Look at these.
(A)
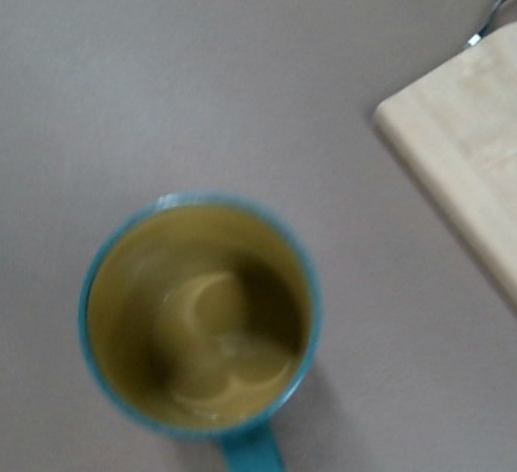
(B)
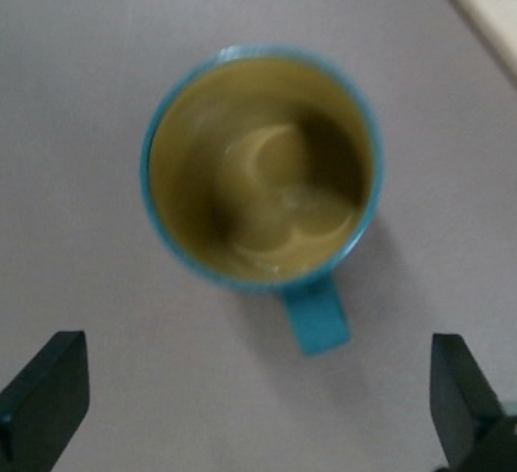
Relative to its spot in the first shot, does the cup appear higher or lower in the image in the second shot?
higher
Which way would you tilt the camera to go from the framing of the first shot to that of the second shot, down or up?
down
